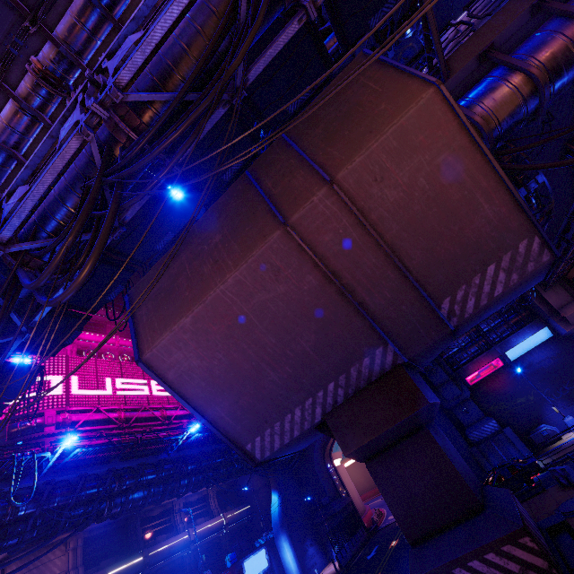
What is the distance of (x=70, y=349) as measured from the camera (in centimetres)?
3303

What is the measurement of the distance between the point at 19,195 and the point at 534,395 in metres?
39.7

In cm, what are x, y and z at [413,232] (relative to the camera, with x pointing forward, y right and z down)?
(683, 302, -129)

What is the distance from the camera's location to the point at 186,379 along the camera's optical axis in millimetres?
8383

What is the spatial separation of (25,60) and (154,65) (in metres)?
5.06

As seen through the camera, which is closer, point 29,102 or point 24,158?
point 29,102

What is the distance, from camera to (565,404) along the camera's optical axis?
26.8 m

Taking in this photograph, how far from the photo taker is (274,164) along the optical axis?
7.88m

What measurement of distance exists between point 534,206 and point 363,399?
10881mm

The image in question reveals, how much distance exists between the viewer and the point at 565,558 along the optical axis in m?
6.20

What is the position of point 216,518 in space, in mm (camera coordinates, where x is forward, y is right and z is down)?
(32281, -7919, 26077)

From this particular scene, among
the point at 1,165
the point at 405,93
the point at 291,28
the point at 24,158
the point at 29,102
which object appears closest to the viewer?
the point at 405,93

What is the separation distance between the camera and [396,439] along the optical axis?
7.57m

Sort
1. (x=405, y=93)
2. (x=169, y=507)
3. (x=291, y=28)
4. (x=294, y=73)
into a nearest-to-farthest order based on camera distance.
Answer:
(x=405, y=93) < (x=291, y=28) < (x=294, y=73) < (x=169, y=507)

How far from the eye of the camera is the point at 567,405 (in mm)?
26719

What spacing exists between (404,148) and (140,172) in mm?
6854

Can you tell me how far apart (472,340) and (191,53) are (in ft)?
114

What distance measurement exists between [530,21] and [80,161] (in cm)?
1247

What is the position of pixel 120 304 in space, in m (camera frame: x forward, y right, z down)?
(51.91, -30.09, 3.16)

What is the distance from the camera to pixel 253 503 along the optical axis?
3666 cm

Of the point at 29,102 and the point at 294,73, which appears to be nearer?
the point at 29,102

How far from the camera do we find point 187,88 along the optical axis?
6074 mm

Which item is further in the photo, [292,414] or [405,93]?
[292,414]
